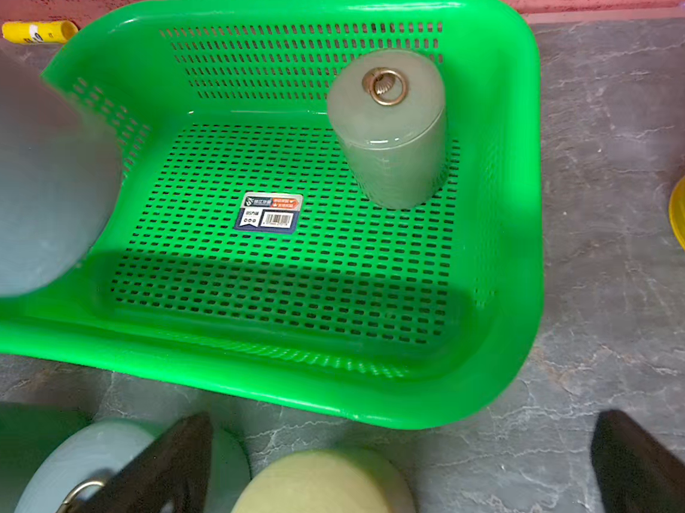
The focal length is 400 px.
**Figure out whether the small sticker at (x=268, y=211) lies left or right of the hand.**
left

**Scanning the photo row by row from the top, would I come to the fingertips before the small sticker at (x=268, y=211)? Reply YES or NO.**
NO

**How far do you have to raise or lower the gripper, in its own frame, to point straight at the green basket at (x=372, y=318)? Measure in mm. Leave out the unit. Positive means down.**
108

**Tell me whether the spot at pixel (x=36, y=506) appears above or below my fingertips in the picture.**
below

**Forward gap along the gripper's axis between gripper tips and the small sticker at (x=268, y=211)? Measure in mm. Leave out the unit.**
241

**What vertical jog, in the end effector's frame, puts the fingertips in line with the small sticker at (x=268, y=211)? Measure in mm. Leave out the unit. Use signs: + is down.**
67

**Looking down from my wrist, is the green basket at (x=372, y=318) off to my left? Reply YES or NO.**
YES

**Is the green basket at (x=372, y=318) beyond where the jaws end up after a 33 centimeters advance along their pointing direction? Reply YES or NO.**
NO

